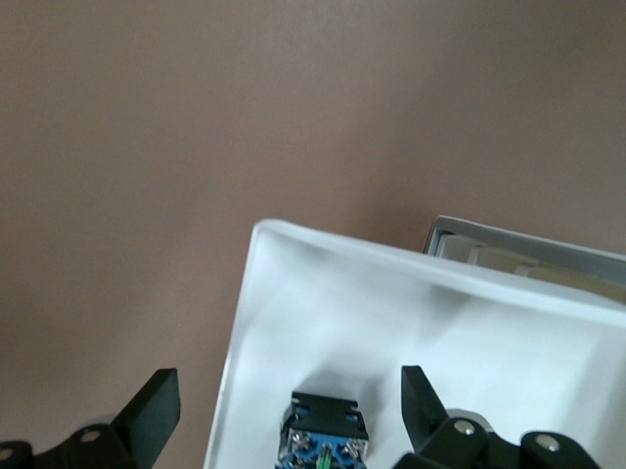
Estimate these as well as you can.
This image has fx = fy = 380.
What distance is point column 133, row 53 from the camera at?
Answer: 34.3 cm
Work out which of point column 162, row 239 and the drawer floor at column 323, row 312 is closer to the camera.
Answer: the drawer floor at column 323, row 312
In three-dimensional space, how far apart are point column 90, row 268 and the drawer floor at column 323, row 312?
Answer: 30.2 cm
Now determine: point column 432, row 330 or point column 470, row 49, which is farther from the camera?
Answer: point column 470, row 49
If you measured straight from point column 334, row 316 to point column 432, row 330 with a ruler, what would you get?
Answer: 4.8 cm
